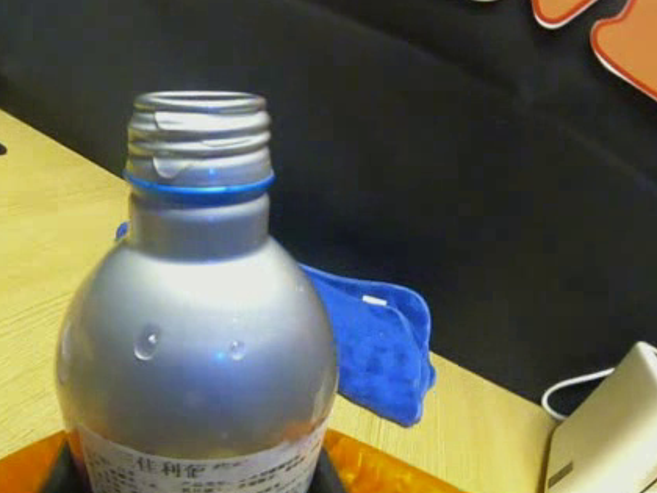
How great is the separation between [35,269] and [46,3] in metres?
0.47

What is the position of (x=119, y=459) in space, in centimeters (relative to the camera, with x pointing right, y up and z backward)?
(-3.8, -4.8, -8.4)

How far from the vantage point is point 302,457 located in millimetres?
100

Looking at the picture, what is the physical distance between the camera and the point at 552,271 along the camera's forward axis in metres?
0.55

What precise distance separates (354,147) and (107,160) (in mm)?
346

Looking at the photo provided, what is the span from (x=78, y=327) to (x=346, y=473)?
0.257ft

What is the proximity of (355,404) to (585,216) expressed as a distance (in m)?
0.33

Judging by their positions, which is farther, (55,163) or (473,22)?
(55,163)

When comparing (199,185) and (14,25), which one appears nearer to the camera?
(199,185)

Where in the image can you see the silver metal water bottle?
[196, 374]

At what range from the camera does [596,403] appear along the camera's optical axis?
465 millimetres

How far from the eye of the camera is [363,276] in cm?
61.1

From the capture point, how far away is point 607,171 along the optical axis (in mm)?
481

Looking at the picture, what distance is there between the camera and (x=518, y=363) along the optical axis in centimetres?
60.8

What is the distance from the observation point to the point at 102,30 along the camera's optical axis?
55.6cm

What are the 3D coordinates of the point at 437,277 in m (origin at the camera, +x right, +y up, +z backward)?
(0.131, -0.042, -0.588)

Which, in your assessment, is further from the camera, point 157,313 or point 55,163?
point 55,163

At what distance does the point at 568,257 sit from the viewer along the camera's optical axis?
53.1cm
